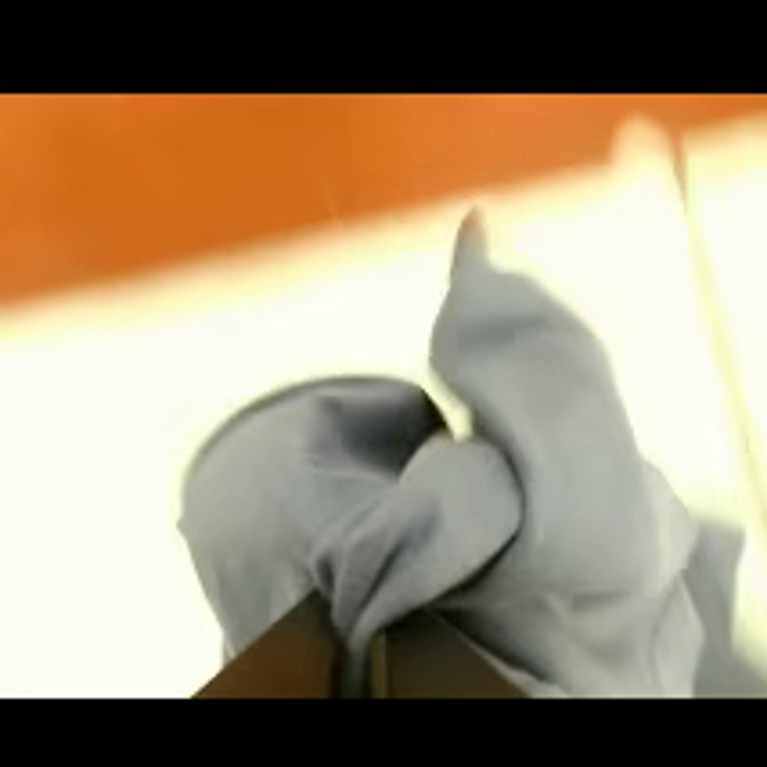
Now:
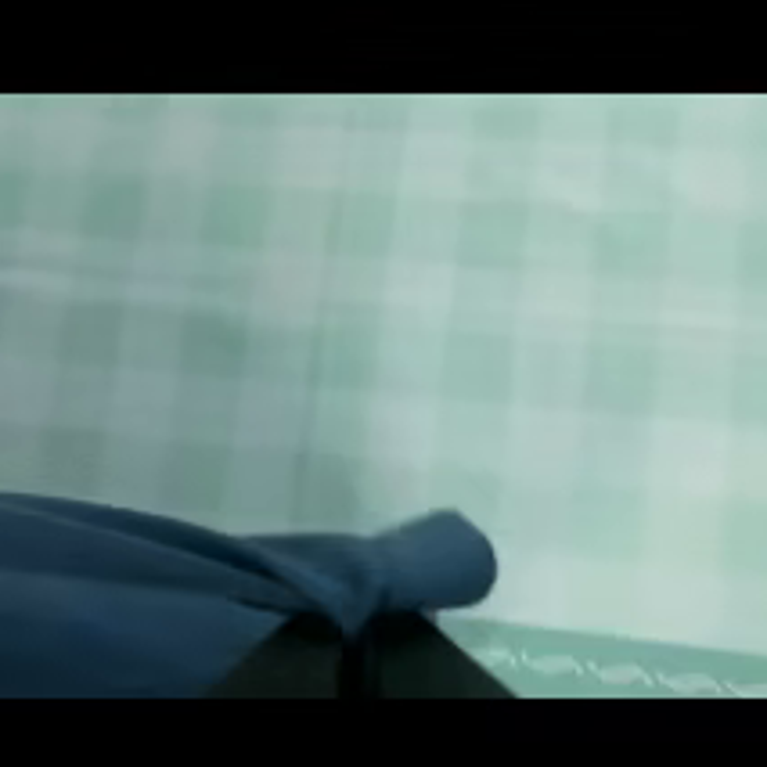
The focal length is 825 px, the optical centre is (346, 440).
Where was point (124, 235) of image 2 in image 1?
out of view
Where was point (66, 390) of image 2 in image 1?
out of view
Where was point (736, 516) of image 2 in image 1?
out of view
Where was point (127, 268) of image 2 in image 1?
out of view
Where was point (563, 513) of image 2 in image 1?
out of view
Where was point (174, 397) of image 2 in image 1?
out of view
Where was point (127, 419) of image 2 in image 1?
out of view
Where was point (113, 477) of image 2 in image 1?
out of view
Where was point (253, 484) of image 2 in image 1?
out of view
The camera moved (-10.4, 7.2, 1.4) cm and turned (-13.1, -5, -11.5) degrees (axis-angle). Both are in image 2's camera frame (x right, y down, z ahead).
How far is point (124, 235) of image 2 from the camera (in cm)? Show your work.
Match in image 1: out of view, so can't triangulate
Depth ≈ 51.1 cm
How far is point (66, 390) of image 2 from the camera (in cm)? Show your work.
Match in image 1: out of view, so can't triangulate
Depth ≈ 51.1 cm
